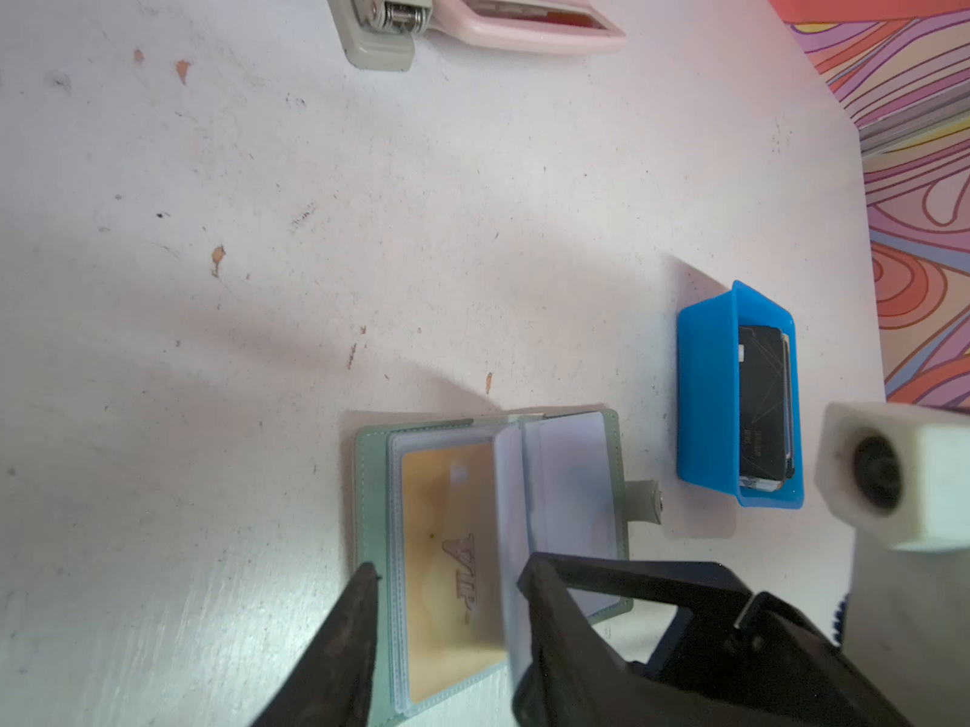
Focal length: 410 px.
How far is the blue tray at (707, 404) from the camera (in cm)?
27.2
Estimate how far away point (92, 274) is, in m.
0.123
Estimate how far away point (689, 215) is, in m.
0.318
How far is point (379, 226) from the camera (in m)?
0.176
